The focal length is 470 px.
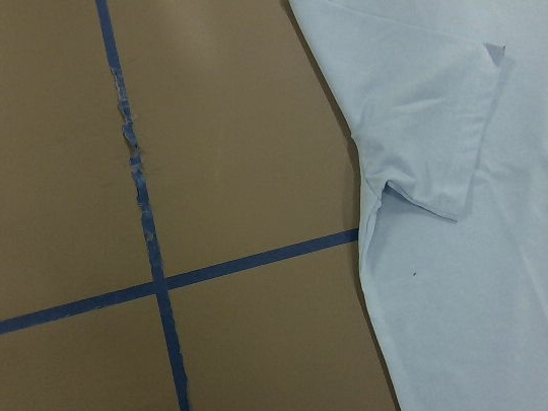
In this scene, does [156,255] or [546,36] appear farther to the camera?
[546,36]

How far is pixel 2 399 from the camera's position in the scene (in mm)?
336

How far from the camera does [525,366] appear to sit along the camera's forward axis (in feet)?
1.21

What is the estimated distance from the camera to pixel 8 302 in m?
0.36

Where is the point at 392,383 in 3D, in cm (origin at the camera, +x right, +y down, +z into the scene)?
(9.0, 13.6, 36.1)

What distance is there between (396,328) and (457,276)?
0.223 ft

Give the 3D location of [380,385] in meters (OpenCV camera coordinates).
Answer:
(0.081, 0.137, 0.359)

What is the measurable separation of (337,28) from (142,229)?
0.26 m

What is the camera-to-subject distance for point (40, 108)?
0.41 m

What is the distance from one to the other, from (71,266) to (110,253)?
31 mm

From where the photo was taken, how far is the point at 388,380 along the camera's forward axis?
1.187 feet

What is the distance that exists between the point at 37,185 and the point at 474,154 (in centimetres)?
37.5

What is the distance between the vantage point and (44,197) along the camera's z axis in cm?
38.4

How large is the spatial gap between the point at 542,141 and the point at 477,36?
121mm

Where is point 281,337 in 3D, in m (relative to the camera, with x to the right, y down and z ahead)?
(0.006, 0.102, 0.363)

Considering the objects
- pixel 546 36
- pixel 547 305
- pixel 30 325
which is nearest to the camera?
pixel 30 325

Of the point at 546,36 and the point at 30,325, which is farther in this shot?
the point at 546,36

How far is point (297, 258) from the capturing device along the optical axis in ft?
1.26

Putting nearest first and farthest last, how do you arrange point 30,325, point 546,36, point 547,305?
point 30,325 → point 547,305 → point 546,36

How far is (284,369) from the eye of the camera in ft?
1.17

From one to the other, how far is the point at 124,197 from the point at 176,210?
1.75 inches

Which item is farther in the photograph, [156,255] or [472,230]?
[472,230]

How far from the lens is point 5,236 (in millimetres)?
372
